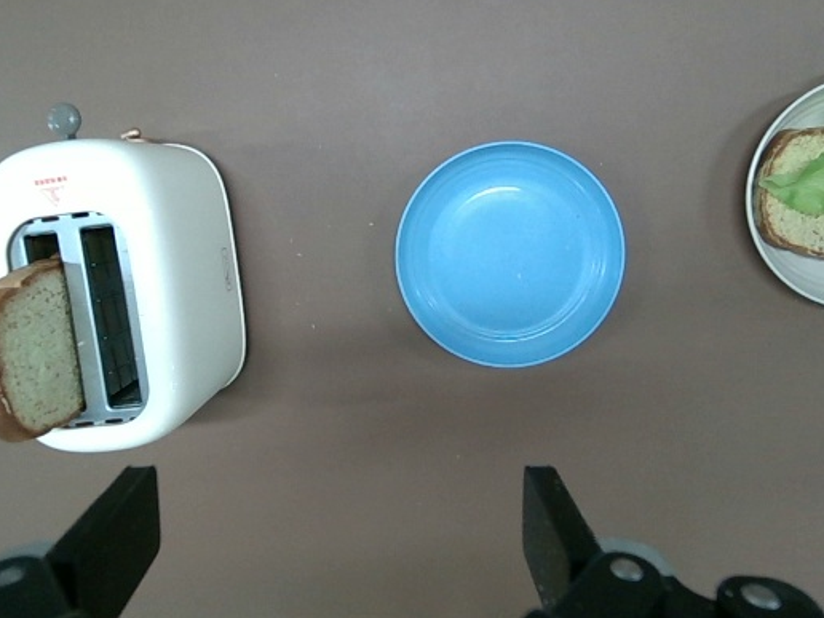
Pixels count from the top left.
> In the wrist cam, what up/down offset separates the end effector's pointing axis from the blue plate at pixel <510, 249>? No need to be exact.
up 2 centimetres
> Left or right of the gripper: the bread slice at pixel <16, 326>?
left
> How far should the end effector advance along its axis to be level with the toaster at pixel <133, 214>? No need to be exact.
26 centimetres
> Along the line the hand is pointing, how far ahead of the fingertips does the bread slice at pixel <16, 326> lie? No need to be exact.
21 centimetres
> In the gripper's camera frame: up or down to point at the toaster?
up
> does the gripper need to shift left to line up with the toaster
yes
> If you want to line up with the blue plate, is it a left or a right move?
right
